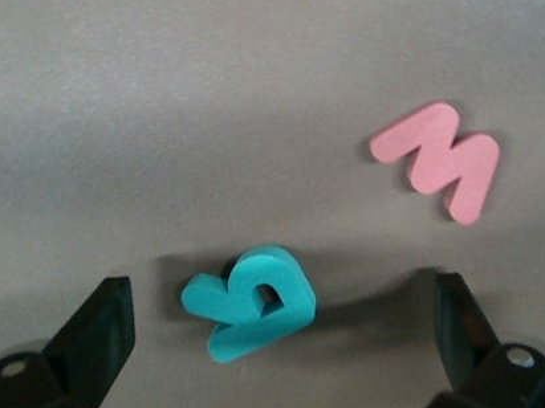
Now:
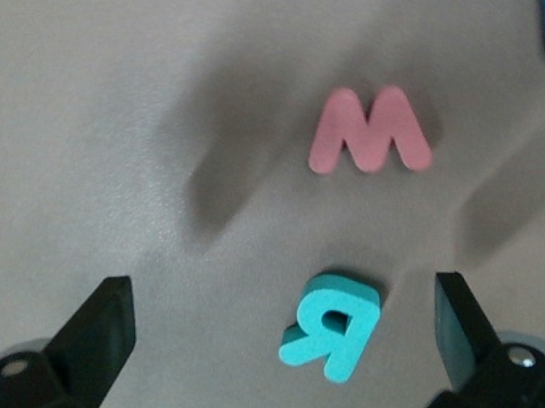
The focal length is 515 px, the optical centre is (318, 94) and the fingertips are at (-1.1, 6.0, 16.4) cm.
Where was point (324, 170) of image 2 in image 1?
[382, 157]
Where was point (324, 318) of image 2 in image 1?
[257, 287]
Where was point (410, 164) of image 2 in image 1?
[455, 212]
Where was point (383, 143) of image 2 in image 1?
[449, 177]
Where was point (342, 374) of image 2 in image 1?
[226, 352]
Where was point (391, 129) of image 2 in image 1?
[466, 170]
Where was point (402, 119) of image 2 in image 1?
[481, 169]
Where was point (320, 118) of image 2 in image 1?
[415, 112]
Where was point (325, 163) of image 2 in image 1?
[388, 153]
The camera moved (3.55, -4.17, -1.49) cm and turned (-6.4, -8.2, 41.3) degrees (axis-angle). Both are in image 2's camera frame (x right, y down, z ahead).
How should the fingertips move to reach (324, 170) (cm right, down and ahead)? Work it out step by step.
Same point in image 1: (382, 157)
Lens distortion: small
Corrected for the turn = (382, 157) rotated by (6.4, 8.2, -41.3) degrees = (459, 19)
Disparity in y = 19 − 170 = -151 px
Pixels from centre = 19 − 94 = -75 px
Depth = (focal length × move down − pixels from centre × move ahead) ÷ disparity = (515 × (-4.17) − (-75) × (-1.49)) ÷ (-151) = (-2147.55 − 111.75) ÷ (-151) = -2259.3 ÷ (-151) = 15.0 cm
Right of the camera = (x − centre x) × depth ÷ focal length = (324 − 318) × 15.0 ÷ 515 = 0.2 cm
Down from the camera = (y − centre y) × depth ÷ focal length = (170 − 94) × 15.0 ÷ 515 = 2.2 cm
Offset = (right, down, depth) − fingertips = (0.2, 2.2, 15.0) − (-1.1, 6.0, 16.4) = (1.3, -3.8, -1.4) cm
Between the fingers? no
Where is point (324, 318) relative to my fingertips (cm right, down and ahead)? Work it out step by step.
Same point in image 1: (257, 287)
Lens distortion: small
Corrected for the turn = (257, 287) rotated by (6.4, 8.2, -41.3) degrees = (445, 197)
Disparity in x = 445 − 324 = 121 px
Pixels from centre = 445 − 318 = 127 px
Depth = (focal length × move right − pixels from centre × move ahead) ÷ disparity = (515 × 3.55 − 127 × (-1.49)) ÷ 121 = (1828.25 − (-189.23)) ÷ 121 = 2017.48 ÷ 121 = 16.7 cm
Right of the camera = (x − centre x) × depth ÷ focal length = (324 − 318) × 16.7 ÷ 515 = 0.2 cm
Down from the camera = (y − centre y) × depth ÷ focal length = (318 − 94) × 16.7 ÷ 515 = 7.3 cm
Offset = (right, down, depth) − fingertips = (0.2, 7.3, 16.7) − (-1.1, 6.0, 16.4) = (1.3, 1.3, 0.3) cm
Between the fingers? maybe
